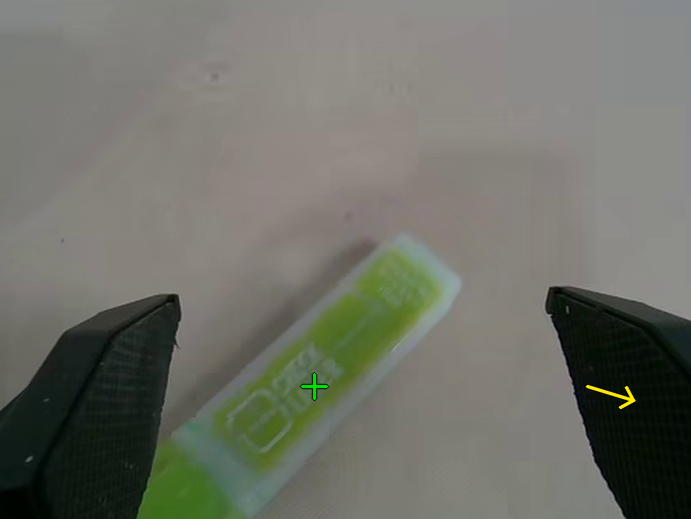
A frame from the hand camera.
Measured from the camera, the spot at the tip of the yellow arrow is 7.7 cm away.
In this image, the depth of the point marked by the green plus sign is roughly 14.1 cm.
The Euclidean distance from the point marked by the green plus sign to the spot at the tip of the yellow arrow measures 8.1 cm.
